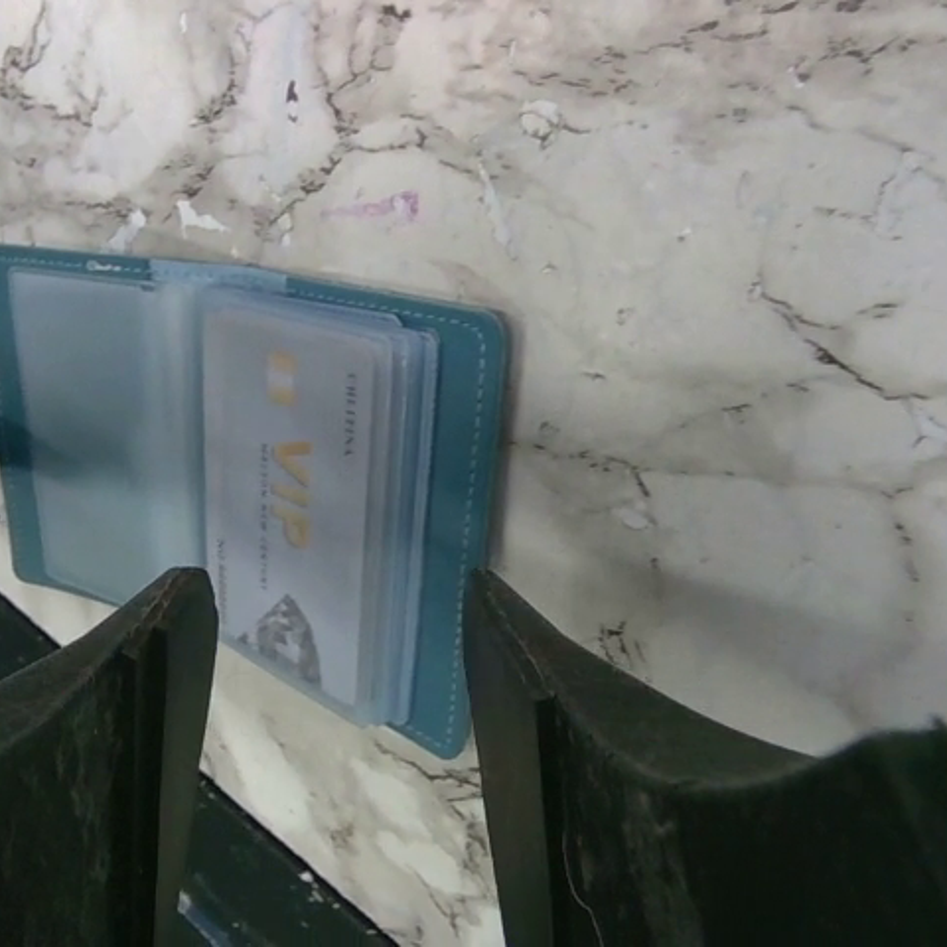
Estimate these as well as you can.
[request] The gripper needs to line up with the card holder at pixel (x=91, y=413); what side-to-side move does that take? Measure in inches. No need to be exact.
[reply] 3 in left
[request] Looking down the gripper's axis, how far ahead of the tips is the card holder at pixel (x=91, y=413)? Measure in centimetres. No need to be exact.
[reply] 9 cm
